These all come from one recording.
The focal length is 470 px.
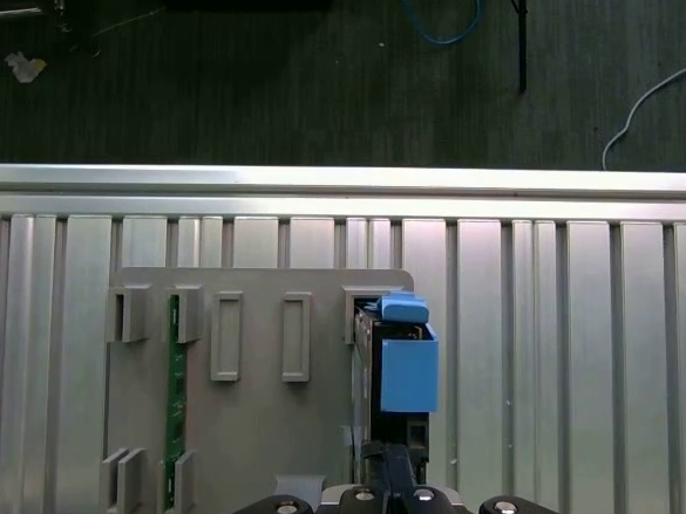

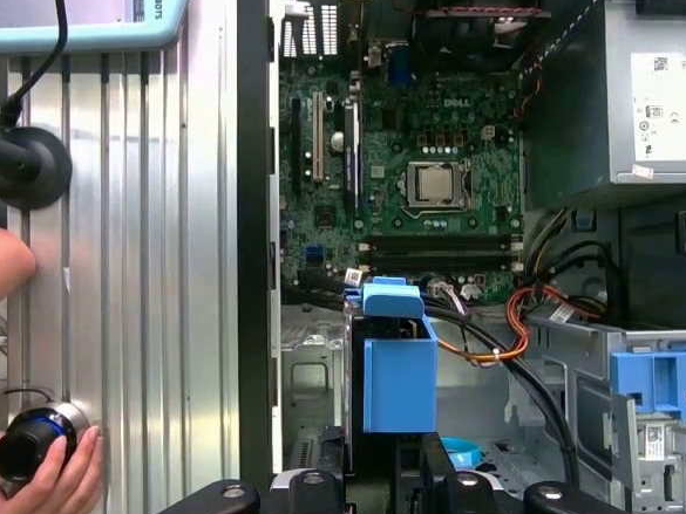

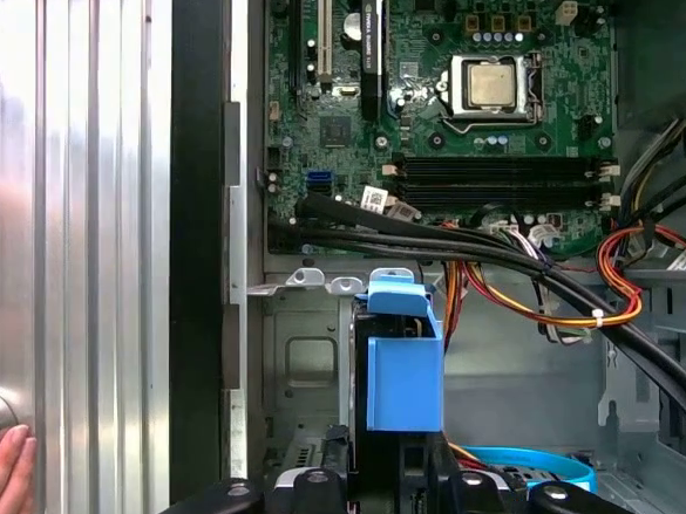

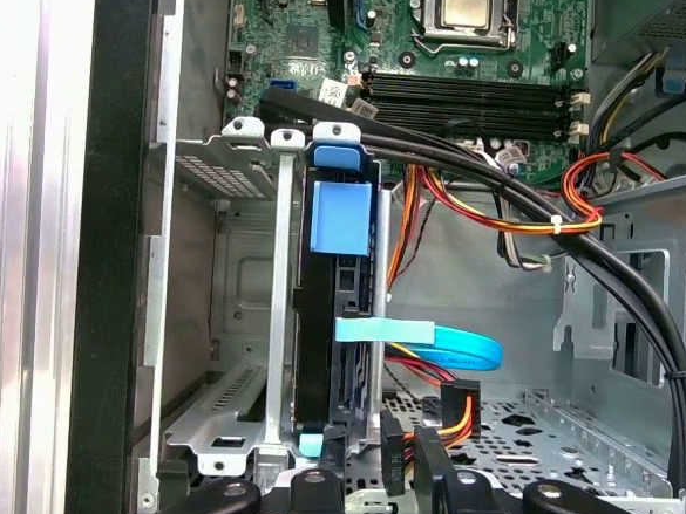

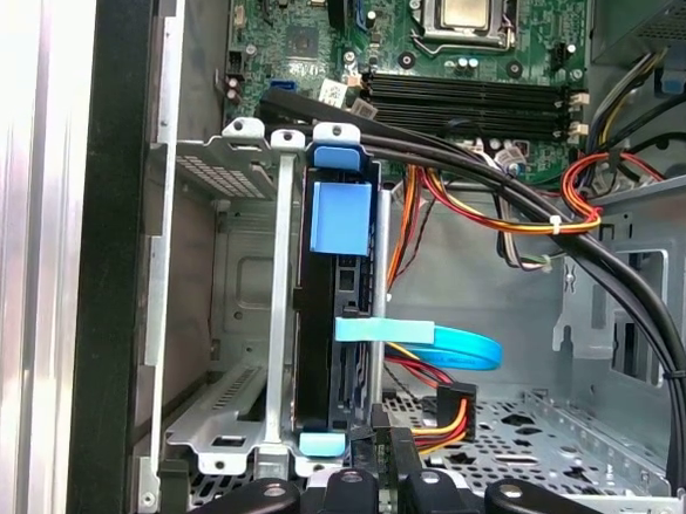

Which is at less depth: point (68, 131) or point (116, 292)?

point (116, 292)

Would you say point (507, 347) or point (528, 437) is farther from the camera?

point (507, 347)

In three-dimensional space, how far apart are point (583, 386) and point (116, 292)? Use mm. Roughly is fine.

289

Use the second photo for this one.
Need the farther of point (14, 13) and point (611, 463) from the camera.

point (14, 13)

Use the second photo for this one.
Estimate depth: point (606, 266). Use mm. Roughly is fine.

465

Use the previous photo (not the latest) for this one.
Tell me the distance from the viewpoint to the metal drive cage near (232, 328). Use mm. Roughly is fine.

321

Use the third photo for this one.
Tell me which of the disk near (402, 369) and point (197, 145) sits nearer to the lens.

disk near (402, 369)

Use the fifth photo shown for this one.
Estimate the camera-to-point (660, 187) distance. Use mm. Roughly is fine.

228

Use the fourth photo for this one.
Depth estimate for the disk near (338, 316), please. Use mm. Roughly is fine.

174

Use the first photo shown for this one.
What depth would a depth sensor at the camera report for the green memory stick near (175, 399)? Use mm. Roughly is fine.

299

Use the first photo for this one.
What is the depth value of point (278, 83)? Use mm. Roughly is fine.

1182

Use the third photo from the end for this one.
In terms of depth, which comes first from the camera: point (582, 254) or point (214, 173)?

point (214, 173)

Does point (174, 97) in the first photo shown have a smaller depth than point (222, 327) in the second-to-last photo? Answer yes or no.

no

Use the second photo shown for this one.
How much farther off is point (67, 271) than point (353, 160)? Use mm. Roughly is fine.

84

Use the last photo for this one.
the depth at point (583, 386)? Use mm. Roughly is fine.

303

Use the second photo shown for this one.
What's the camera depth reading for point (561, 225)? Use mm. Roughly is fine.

444

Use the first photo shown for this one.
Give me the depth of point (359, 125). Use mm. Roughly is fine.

1173

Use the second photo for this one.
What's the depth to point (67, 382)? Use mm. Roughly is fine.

469

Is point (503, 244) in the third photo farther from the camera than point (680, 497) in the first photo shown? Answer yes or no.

no

